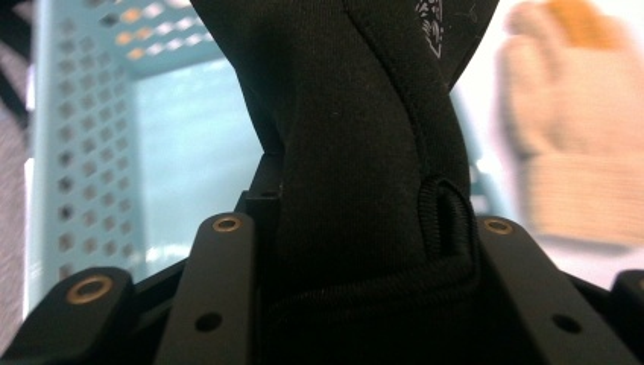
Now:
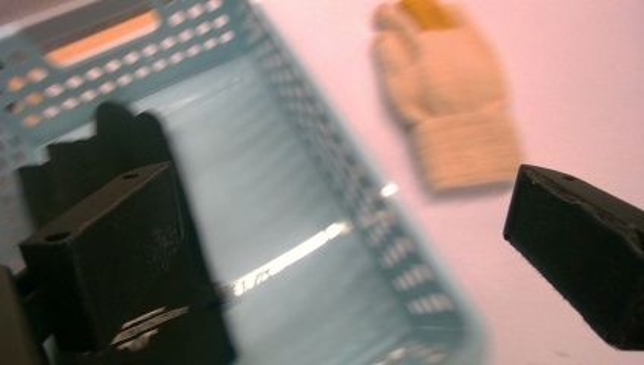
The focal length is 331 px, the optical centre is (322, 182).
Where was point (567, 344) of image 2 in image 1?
out of view
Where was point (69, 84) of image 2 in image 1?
[179, 25]
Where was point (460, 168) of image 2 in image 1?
[577, 218]
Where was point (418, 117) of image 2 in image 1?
[540, 148]
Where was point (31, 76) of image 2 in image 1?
[146, 11]
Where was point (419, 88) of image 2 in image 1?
[552, 115]
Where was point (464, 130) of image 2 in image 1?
[593, 175]
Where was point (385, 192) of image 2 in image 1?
hidden
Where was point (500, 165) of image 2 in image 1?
[627, 227]
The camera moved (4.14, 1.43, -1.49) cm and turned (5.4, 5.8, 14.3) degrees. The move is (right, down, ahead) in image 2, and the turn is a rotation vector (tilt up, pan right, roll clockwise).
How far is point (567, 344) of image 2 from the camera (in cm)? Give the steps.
Match in image 1: out of view, so can't triangulate
Depth ≈ 20.3 cm
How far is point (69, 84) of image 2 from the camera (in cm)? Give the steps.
Match in image 1: (179, 25)
Lens distortion: small
Corrected for the turn = (179, 25) rotated by (-5.4, -5.8, -14.3) degrees = (111, 98)
Parallax in x = 111 - 69 = 42 px
Pixels from centre = 111 - 322 = -211 px
Depth = (focal length * move right - pixels from centre * move ahead) / parallax = (331 * 4.14 - (-211) * (-1.49)) / 42 = (1370.34 - 314.39) / 42 = 1055.95 / 42 = 25.1 cm
